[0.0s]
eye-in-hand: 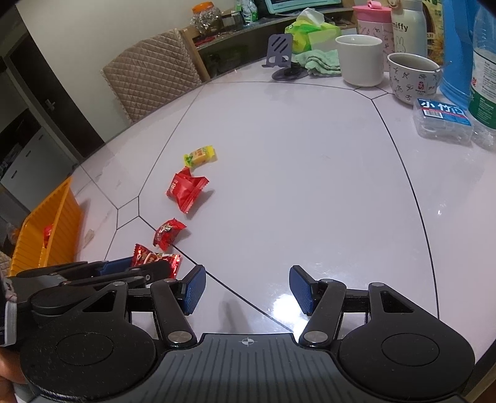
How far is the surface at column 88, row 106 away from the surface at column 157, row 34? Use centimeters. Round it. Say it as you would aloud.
sixty-five centimetres

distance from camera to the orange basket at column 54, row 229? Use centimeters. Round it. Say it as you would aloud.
twenty-six centimetres

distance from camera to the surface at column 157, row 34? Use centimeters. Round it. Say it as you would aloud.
eighty centimetres

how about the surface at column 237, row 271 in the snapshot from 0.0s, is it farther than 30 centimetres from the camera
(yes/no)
no

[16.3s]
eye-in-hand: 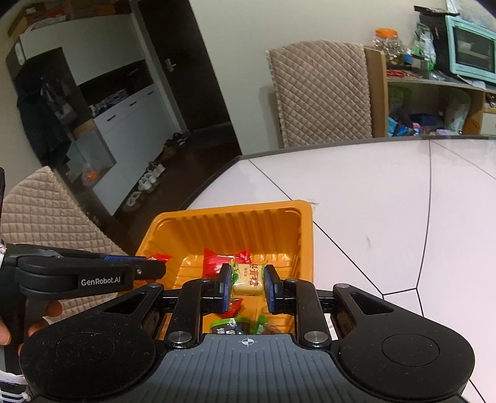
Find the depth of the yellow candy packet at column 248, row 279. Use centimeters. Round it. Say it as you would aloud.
fourteen centimetres

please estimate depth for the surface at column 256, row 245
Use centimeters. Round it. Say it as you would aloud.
thirty centimetres

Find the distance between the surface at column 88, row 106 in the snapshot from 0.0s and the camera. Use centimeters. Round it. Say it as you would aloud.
one hundred seven centimetres

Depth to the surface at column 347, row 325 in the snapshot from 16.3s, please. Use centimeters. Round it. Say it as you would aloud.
seven centimetres

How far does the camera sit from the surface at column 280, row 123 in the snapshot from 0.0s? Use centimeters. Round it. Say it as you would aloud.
thirty-three centimetres

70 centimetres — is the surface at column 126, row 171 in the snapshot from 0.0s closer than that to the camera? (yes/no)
yes

